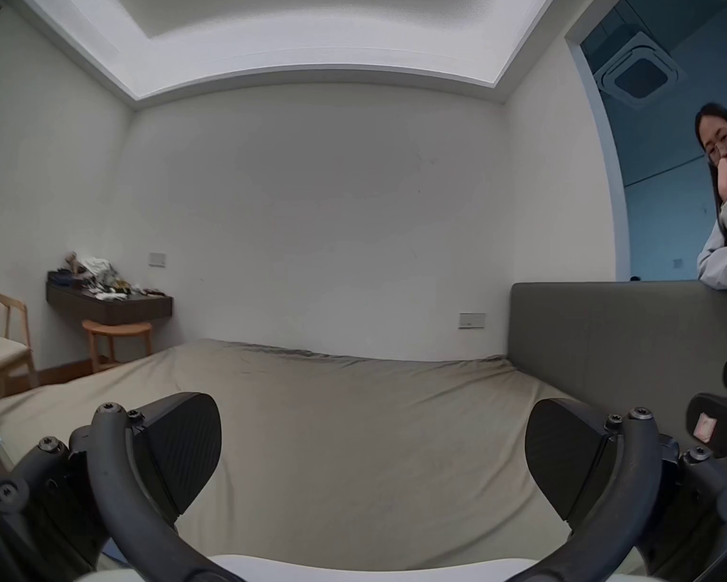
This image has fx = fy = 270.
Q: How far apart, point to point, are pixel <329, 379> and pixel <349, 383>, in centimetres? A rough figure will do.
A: Roughly 10 cm.
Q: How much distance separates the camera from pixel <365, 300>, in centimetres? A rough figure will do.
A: That's 160 cm.
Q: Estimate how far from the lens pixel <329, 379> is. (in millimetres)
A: 1225 mm from the camera.
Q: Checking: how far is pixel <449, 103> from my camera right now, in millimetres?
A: About 1543 mm from the camera.
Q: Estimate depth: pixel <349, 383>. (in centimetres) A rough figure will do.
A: Looks like 120 cm.
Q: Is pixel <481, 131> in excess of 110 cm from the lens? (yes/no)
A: yes
